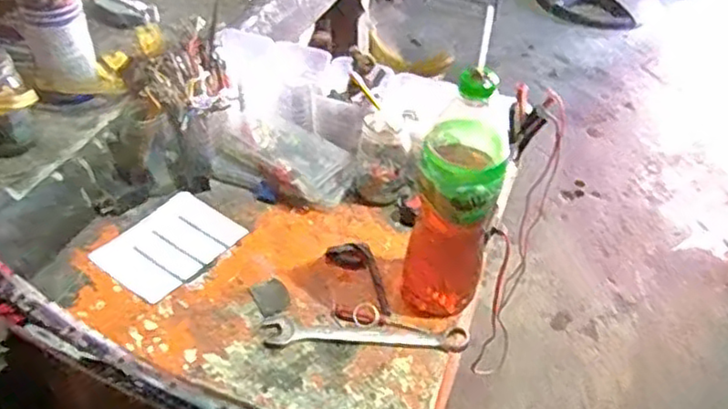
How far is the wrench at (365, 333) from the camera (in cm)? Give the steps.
Opposite edges: (261, 326), (468, 333)
Real size parallel to the image plane ≈ 20.9 cm
Size in pixels = √((468 − 261)² + (333 − 326)²) = 207 px
Focal length ≈ 660 px
Depth = focal length × real size / size in pixels = 660 × 20.9 / 207 = 66.6 cm
